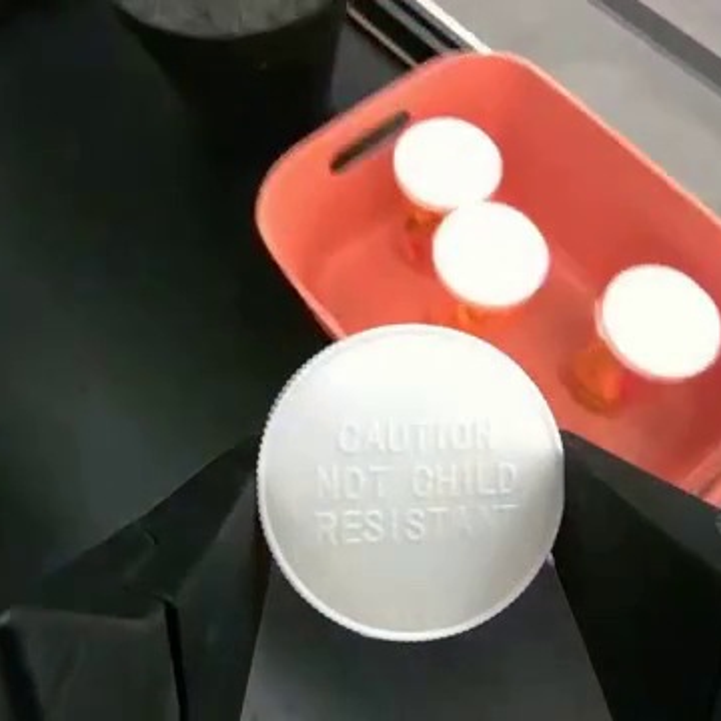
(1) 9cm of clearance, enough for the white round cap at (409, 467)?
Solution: yes
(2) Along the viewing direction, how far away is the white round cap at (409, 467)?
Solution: approximately 9.4cm
